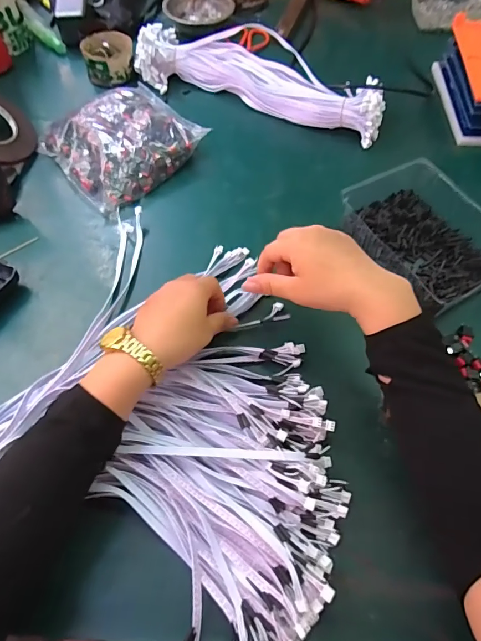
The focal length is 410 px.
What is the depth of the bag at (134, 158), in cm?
58.4
